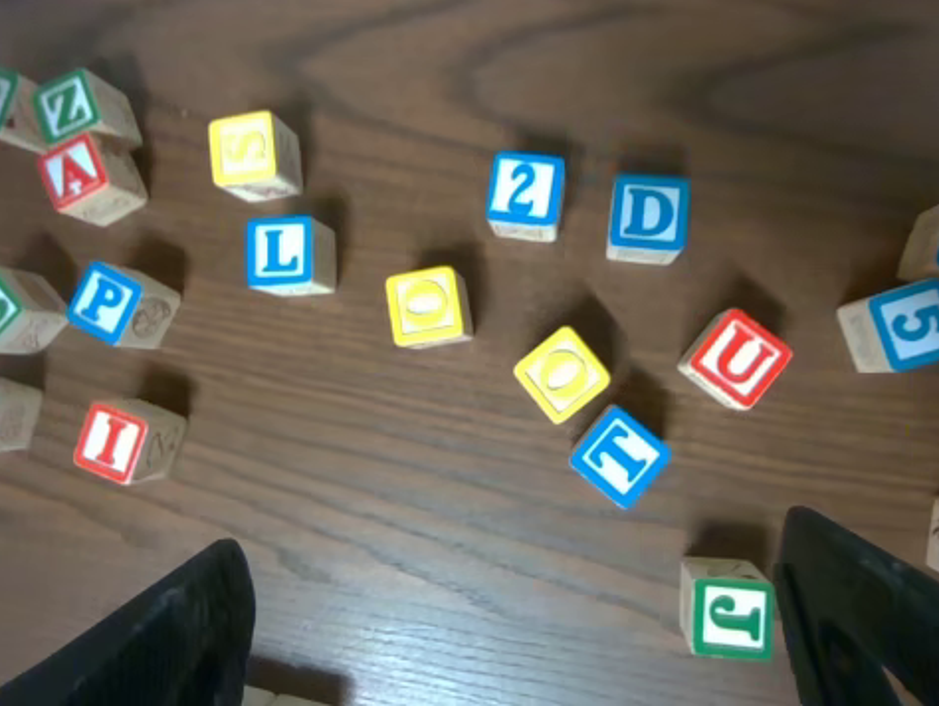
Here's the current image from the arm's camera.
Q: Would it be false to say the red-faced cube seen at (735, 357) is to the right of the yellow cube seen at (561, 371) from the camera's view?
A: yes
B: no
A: B
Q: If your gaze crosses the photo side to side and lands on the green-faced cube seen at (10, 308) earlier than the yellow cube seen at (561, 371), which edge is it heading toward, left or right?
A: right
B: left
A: A
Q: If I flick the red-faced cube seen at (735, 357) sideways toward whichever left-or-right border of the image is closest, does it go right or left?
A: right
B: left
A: A
